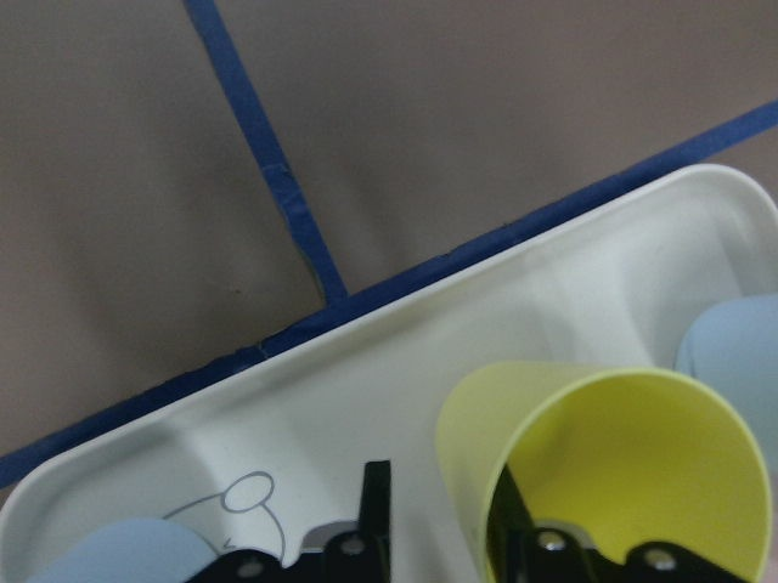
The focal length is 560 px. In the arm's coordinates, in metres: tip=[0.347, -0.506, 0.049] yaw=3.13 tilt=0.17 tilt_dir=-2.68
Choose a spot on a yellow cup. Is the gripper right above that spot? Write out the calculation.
Yellow cup: at (608, 462)
Spot straight below the gripper: (435, 495)
Offset right in the picture ≈ 0.069 m
Offset up in the picture ≈ -0.003 m
Picture right, in the arm's axes = (cos(yaw), sin(yaw)) = (cos(3.13), sin(3.13)) = (-1.000, 0.012)
Picture up, in the arm's axes = (-sin(yaw), cos(yaw)) = (-0.012, -1.000)
Move = offset right * picture right + offset up * picture up = 0.069 * (-1.000, 0.012) + (-0.003) * (-0.012, -1.000) = (-0.069, 0.004) m
Goal = tip + move = (0.347, -0.506) + (-0.069, 0.004) = (0.278, -0.502) m
Length of the move = sqrt((-0.069)^2 + 0.004^2) = 0.069 m
Lined up (within 0.02 m)? 0.069 >= 0.02, so no
